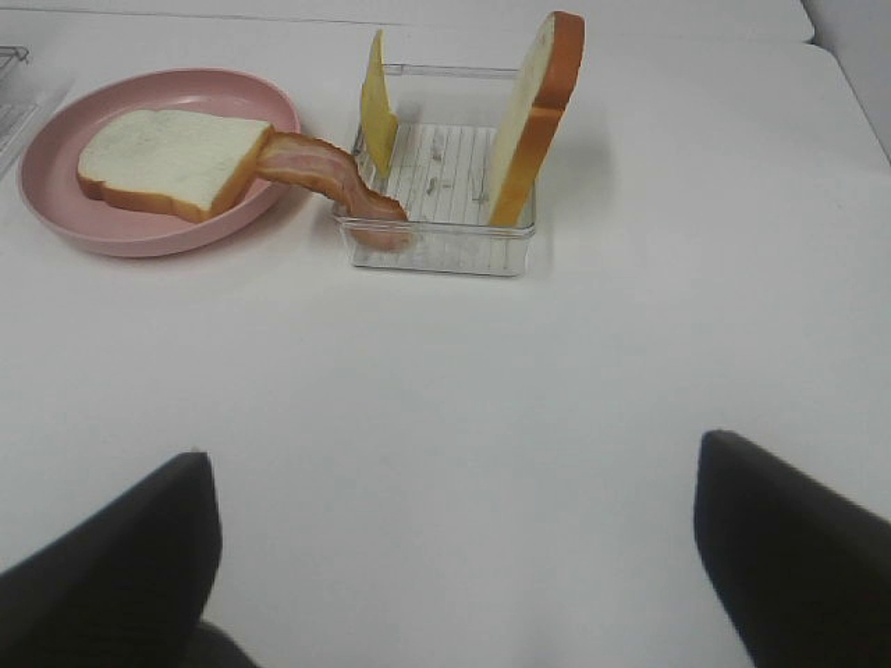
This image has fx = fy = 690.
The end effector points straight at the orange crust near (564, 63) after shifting 7.5cm right and 6.1cm up.
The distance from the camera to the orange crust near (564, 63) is 40.4cm.
